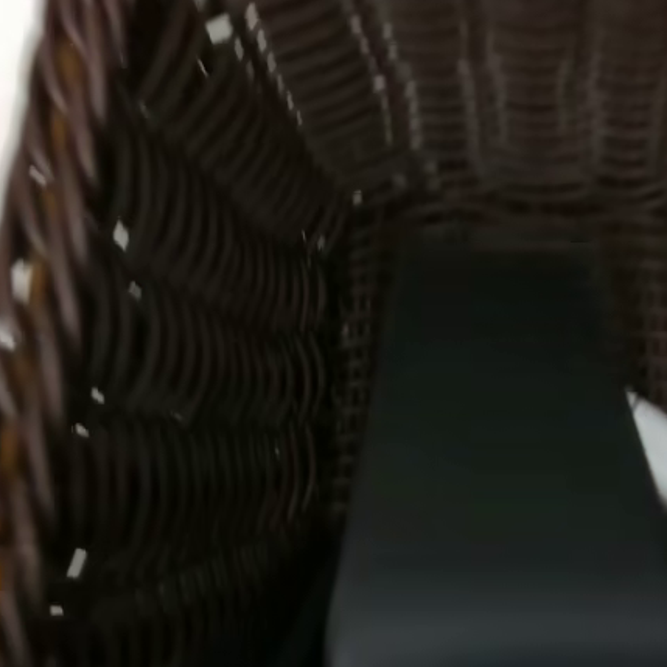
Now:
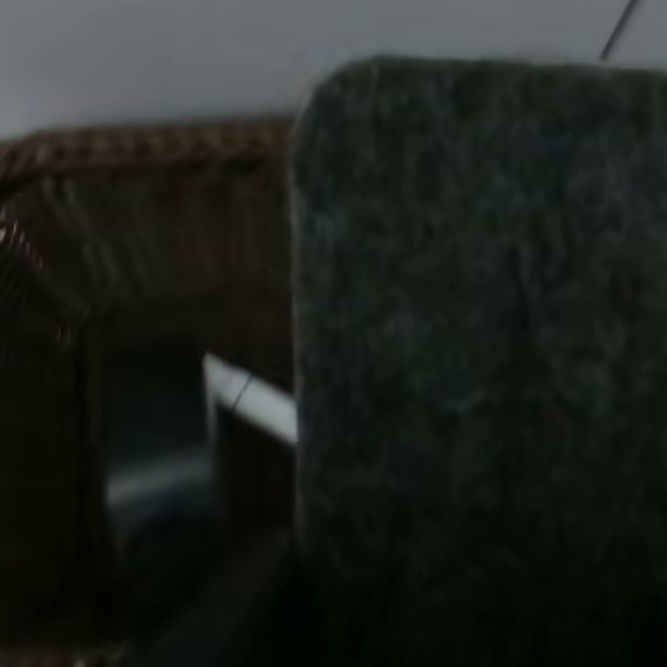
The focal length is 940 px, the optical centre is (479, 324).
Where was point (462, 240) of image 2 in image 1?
moved
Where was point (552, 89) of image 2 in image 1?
moved
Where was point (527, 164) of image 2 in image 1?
moved
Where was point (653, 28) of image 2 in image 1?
out of view
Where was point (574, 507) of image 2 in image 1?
out of view
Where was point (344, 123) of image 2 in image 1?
moved
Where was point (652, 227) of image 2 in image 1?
moved
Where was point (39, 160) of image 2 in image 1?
out of view
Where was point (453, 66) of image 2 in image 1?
moved
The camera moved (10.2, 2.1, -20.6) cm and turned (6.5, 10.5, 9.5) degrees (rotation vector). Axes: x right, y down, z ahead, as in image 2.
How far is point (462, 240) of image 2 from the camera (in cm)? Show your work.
In image 1: it moved, so can't triangulate
Depth ≈ 9.8 cm
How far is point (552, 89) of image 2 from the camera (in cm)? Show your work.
In image 1: it moved, so can't triangulate
Depth ≈ 9.5 cm
